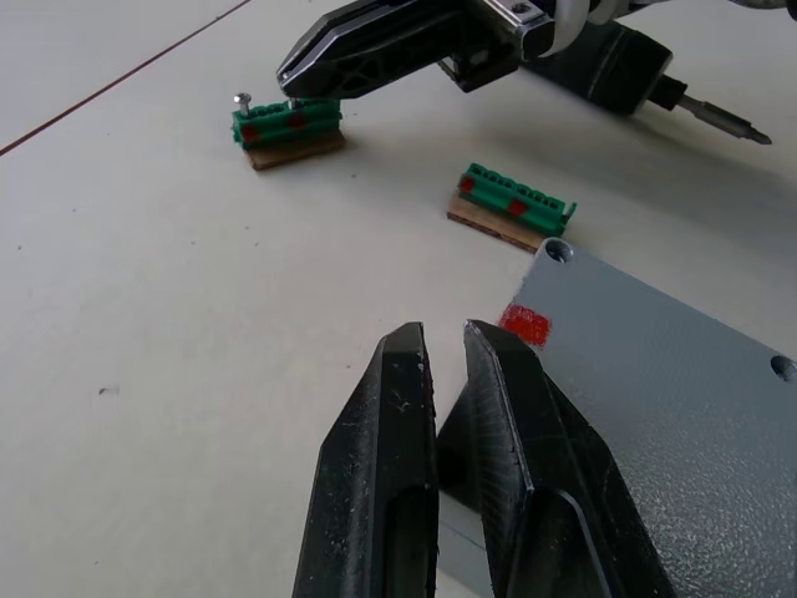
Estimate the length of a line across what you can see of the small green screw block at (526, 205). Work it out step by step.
Real size ≈ 4.9 cm
Edge pixels: (460, 179), (567, 222)
Size in the image = √((567 − 460)² + (222 − 179)²) = 115 px
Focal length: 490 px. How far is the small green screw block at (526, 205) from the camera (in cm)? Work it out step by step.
Distance from the camera = focal length × real size / size in the image = 490 × 4.9 / 115 = 20.9 cm
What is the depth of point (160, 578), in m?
0.122
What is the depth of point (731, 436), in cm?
10.6
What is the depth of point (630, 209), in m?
0.233
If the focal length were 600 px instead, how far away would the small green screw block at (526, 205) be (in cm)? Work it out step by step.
Distance from the camera = focal length × real size / size in the image = 600 × 4.9 / 115 = 25.6 cm
